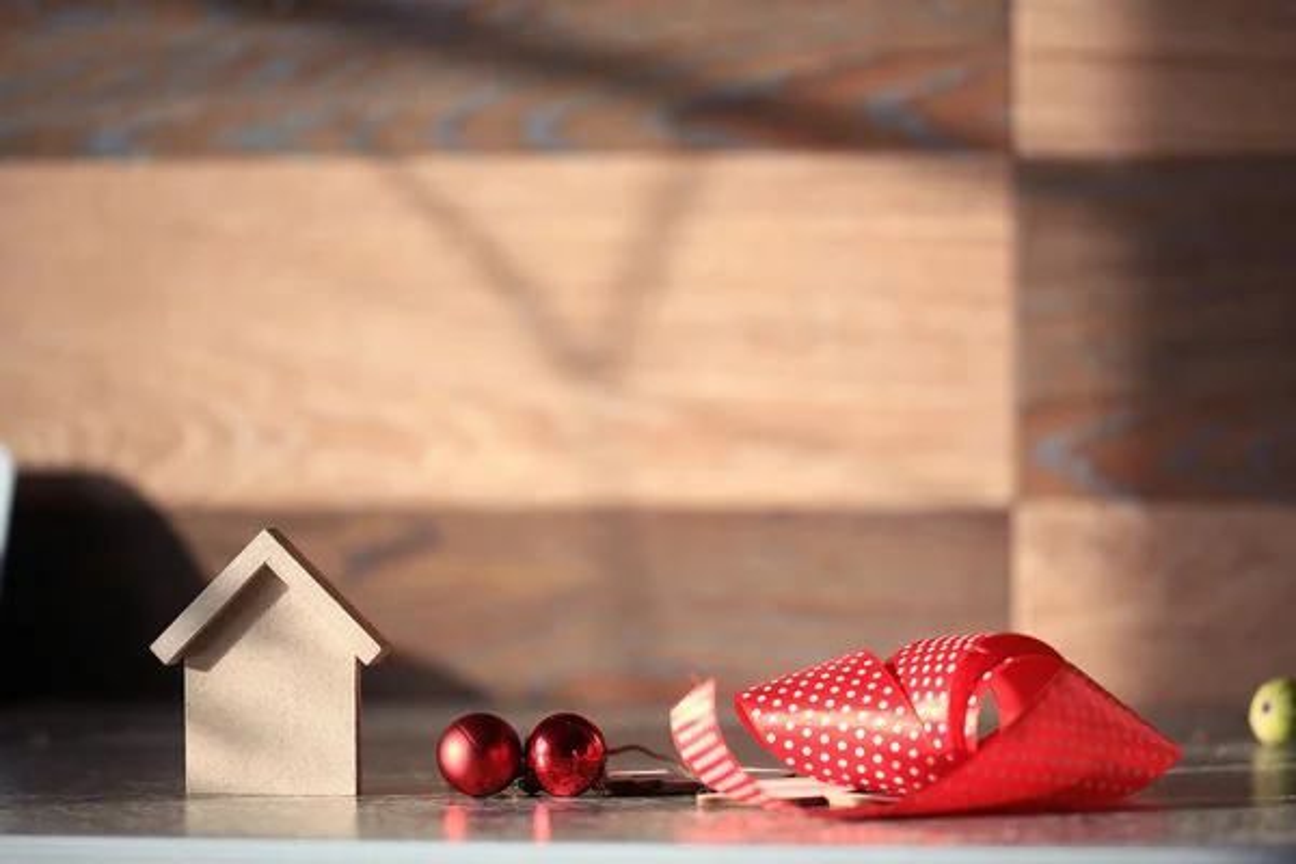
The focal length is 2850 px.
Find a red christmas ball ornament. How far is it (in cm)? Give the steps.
Location: (567, 754)
Opposite edges: (564, 795), (569, 713)
Apparent size = √((569 − 564)² + (795 − 713)²) = 82 px
Real size ≈ 3.0 cm
Depth = focal length × real size ÷ apparent size = 2850 × 3.0 ÷ 82 = 104.3 cm
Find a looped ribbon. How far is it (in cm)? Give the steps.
Location: (934, 733)
Opposite edges: (675, 729), (1180, 750)
Apparent size = √((1180 − 675)² + (750 − 729)²) = 505 px
Real size ≈ 18.0 cm
Depth = focal length × real size ÷ apparent size = 2850 × 18.0 ÷ 505 = 101.6 cm
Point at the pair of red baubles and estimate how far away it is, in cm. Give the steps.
Location: (517, 761)
Opposite edges: (437, 754), (605, 754)
Apparent size = 605 − 437 = 168 px
Real size ≈ 6.1 cm
Depth = focal length × real size ÷ apparent size = 2850 × 6.1 ÷ 168 = 103.5 cm
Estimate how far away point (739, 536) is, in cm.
138.6
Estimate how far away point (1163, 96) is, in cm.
136.9
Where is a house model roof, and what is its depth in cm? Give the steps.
Location: (297, 586)
Opposite edges: (191, 603), (381, 636)
Apparent size = √((381 − 191)² + (636 − 603)²) = 193 px
Real size ≈ 6.9 cm
Depth = focal length × real size ÷ apparent size = 2850 × 6.9 ÷ 193 = 101.9 cm
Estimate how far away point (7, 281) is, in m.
1.417
